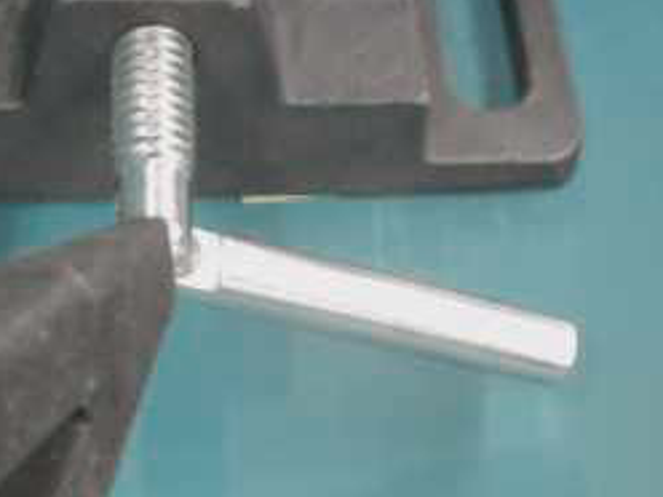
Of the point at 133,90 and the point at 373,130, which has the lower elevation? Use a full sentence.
The one that's lower is the point at 373,130.

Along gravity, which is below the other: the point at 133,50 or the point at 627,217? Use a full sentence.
The one that's lower is the point at 627,217.

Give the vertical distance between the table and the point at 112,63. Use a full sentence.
The point at 112,63 is 40 millimeters above the table.

